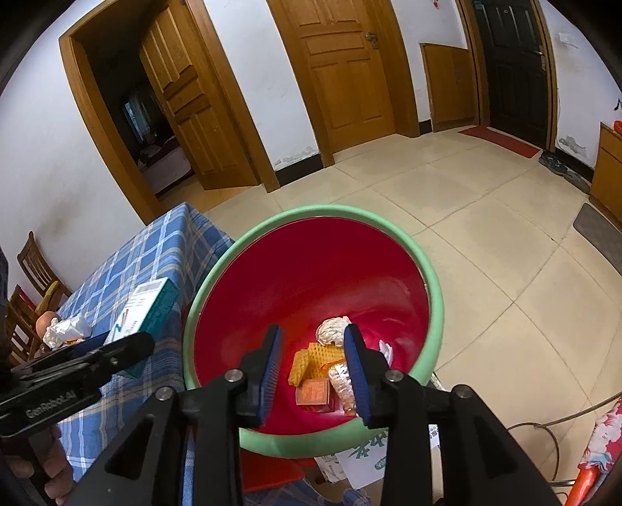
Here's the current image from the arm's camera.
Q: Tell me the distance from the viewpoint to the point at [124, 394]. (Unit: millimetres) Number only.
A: 149
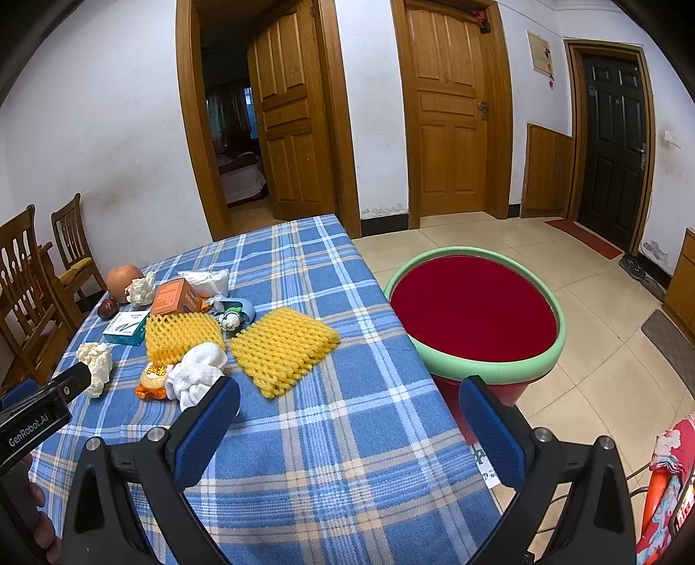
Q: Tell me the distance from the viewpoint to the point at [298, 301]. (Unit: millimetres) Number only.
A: 300
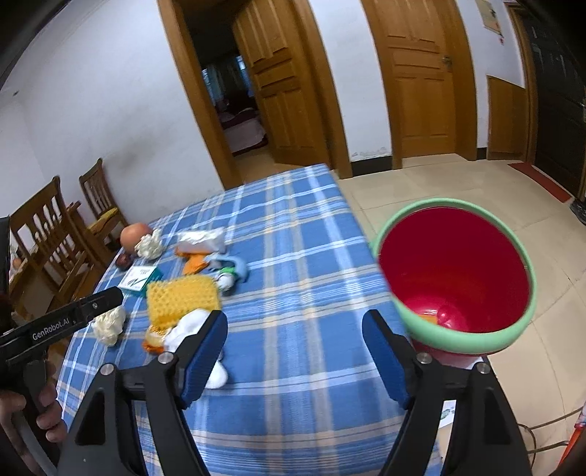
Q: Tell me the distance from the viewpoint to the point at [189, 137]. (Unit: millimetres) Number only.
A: 1339
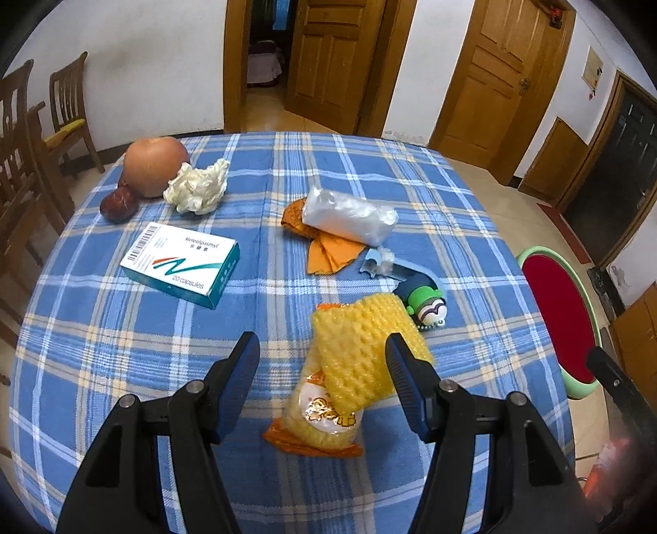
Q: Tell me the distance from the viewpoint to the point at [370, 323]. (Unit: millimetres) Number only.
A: 124
